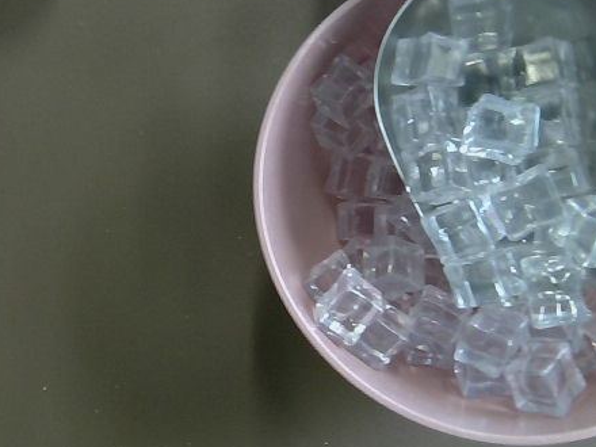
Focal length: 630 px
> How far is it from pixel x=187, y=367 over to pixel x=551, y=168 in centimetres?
~20.6cm
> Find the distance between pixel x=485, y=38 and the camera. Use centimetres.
~27.7cm
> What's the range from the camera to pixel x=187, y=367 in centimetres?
~33.9cm
